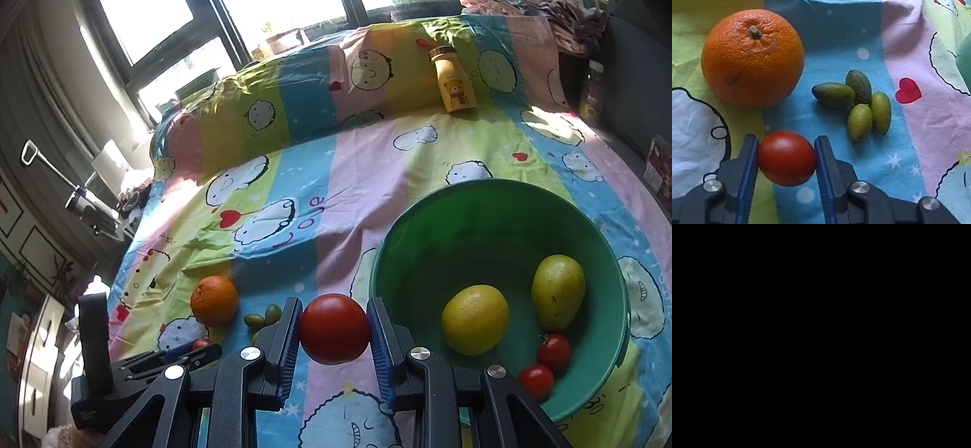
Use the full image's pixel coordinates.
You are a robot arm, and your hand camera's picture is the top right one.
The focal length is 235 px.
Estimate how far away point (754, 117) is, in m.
0.15
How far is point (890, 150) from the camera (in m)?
0.16
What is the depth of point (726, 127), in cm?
14.5
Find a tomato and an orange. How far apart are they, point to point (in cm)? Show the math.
Tomato: at (786, 158), depth ~ 10.5 cm
Orange: at (753, 58), depth ~ 12.2 cm
Difference across the image ~ 5.2 cm
Depth difference = 12.2 - 10.5 = 1.7 cm
Distance = sqrt(difference across the image**2 + depth difference**2) = sqrt(5.2**2 + 1.7**2) = 5.5 cm
